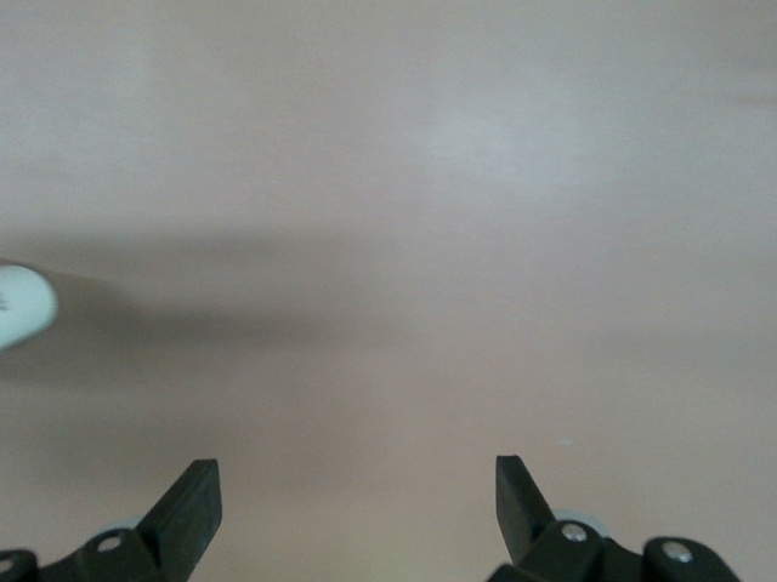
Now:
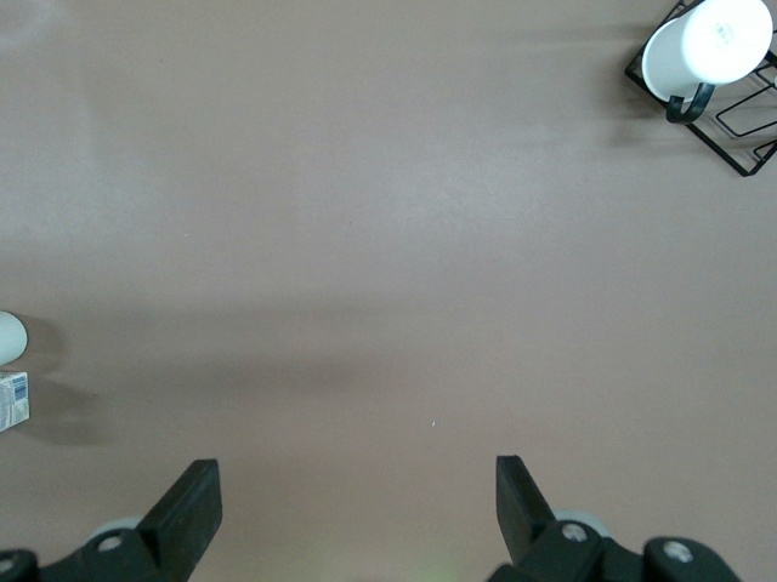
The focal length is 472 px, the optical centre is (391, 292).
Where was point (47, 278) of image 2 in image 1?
[83, 226]
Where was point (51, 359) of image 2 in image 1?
[87, 332]
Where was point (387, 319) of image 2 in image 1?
[530, 311]
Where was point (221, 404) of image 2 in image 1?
[305, 401]
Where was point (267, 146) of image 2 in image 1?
[401, 65]
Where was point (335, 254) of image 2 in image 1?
[475, 222]
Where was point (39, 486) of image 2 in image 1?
[69, 483]
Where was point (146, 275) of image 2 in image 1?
[218, 232]
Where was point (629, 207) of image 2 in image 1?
out of view
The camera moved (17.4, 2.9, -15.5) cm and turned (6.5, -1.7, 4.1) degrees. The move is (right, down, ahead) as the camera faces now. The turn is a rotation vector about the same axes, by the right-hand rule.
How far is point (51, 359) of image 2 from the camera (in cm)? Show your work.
Match in image 1: (87, 332)
Lens distortion: small
With the camera's turn undone = (87, 332) rotated by (-6.5, 1.7, -4.1) degrees = (107, 407)
Parallax in x = 107 - 51 = 56 px
Pixels from centre = 107 - 391 = -284 px
Depth = (focal length * move right - pixels from centre * move ahead) / parallax = (472 * 17.4 - (-284) * (-15.5)) / 56 = (8212.8 - 4402) / 56 = 3810.8 / 56 = 68.0 cm
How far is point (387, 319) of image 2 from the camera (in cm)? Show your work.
Match in image 1: (530, 311)
Lens distortion: small
With the camera's turn undone = (530, 311) rotated by (-6.5, 1.7, -4.1) degrees = (550, 355)
Parallax in x = 550 - 387 = 163 px
Pixels from centre = 550 - 391 = 159 px
Depth = (focal length * move right - pixels from centre * move ahead) / parallax = (472 * 17.4 - 159 * (-15.5)) / 163 = (8212.8 - (-2464.5)) / 163 = 10677.3 / 163 = 65.5 cm
